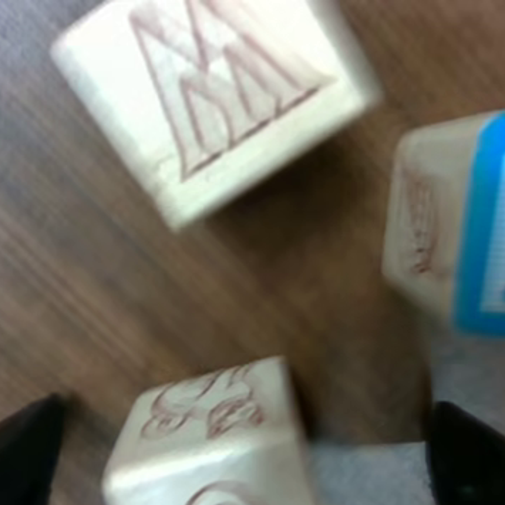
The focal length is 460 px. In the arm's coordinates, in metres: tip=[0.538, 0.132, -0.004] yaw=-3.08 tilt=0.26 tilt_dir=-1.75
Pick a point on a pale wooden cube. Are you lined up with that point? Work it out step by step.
Pale wooden cube: at (209, 453)
Going straight down, the gripper lands at: (243, 424)
Gap right in the image ≈ -0.006 m
Gap up in the image ≈ 0.009 m (as if seen from straight overhead; perspective puts the point's pixel below the landing spot)
Image right, in the arm's axes = (cos(yaw), sin(yaw)) = (cos(-3.08), sin(-3.08)) = (-0.998, -0.062)
Image up, in the arm's axes = (-sin(yaw), cos(yaw)) = (0.062, -0.998)
Move = gap right × image right + gap up × image up = -0.006 × (-0.998, -0.062) + 0.009 × (0.062, -0.998) = (0.007, -0.009) m
Goal = tip + move = (0.538, 0.132) + (0.007, -0.009) = (0.545, 0.123) m
Length of the move = √(0.007² + (-0.009)²) = 0.011 m
Lined up (within 0.02 m)? 0.011 < 0.02, so yes
